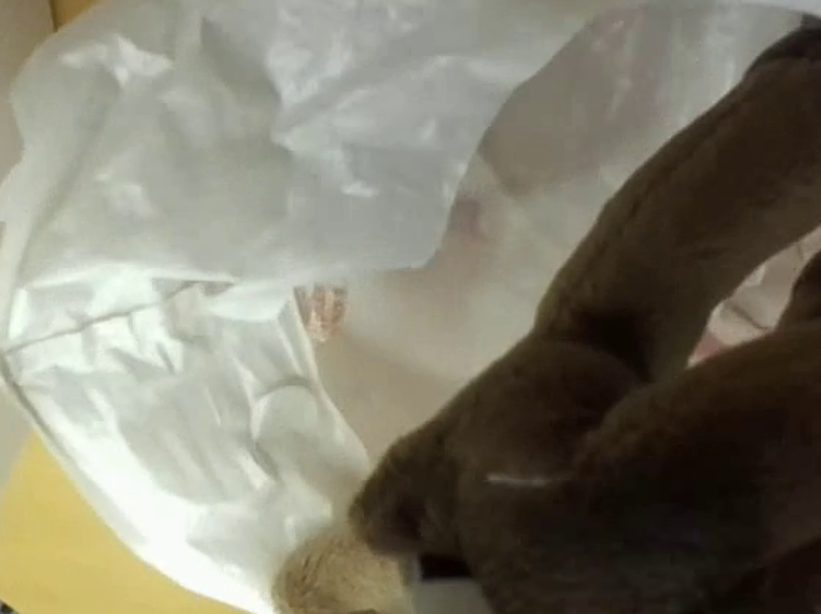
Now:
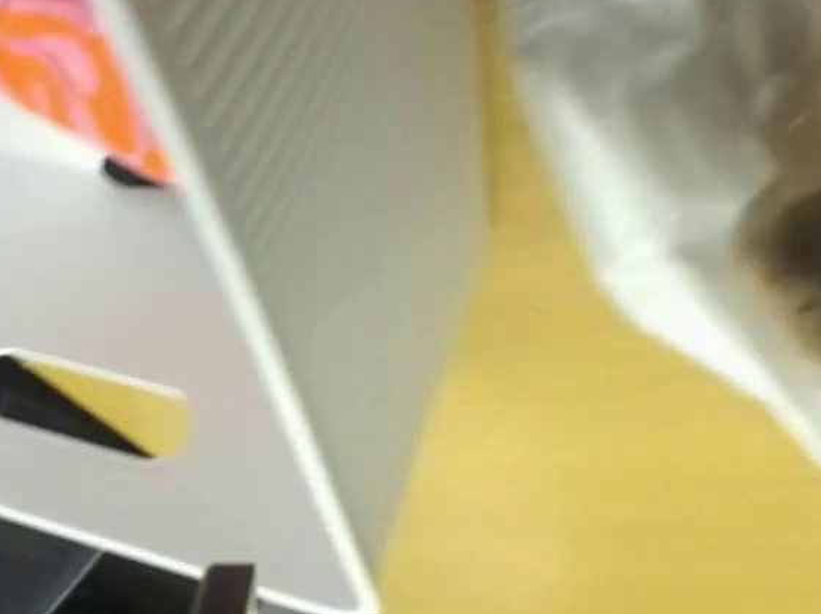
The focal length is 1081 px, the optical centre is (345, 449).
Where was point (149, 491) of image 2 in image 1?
out of view
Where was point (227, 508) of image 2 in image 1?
out of view
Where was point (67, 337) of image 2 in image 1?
out of view
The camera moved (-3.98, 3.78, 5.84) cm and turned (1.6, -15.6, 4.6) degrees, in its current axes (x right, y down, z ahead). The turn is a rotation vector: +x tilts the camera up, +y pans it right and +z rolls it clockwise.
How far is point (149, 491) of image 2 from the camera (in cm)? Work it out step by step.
Match in image 1: out of view, so can't triangulate
Depth ≈ 39.8 cm
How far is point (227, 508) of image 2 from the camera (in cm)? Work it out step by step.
Match in image 1: out of view, so can't triangulate
Depth ≈ 38.7 cm
